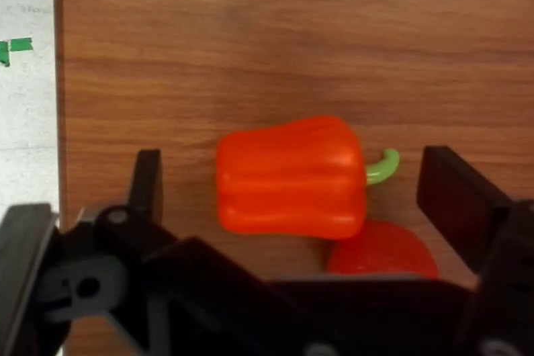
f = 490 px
- the pepper at [293, 179] width (real): 4.5 centimeters
- object length the pepper at [293, 179]: 6.6 centimeters
- the curved green stem distance from lens: 19.5 centimeters
